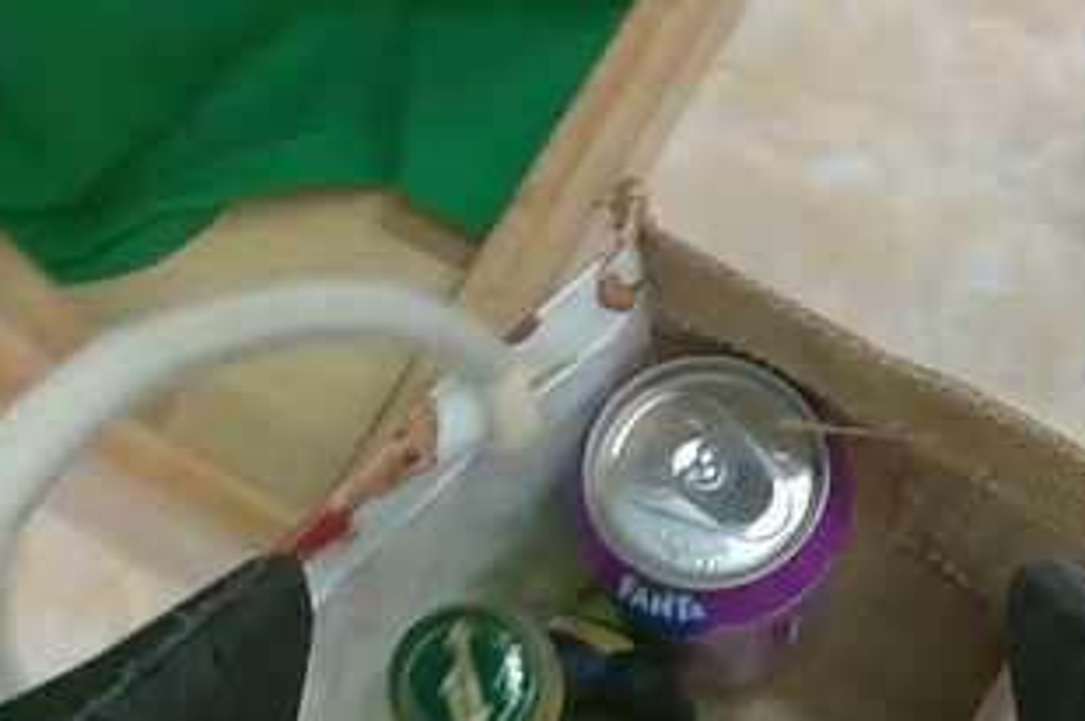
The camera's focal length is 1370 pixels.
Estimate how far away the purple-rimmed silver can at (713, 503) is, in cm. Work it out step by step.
Real span ≈ 6.4 cm
Edge pixels: (610, 400), (813, 603)
Span in pixels = √((813 - 610)² + (603 - 400)²) = 287 px
Depth = focal length · real span / span in pixels = 1370 · 6.4 / 287 = 30.6 cm
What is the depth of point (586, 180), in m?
0.407
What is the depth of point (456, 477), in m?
0.293
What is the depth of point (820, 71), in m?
0.468
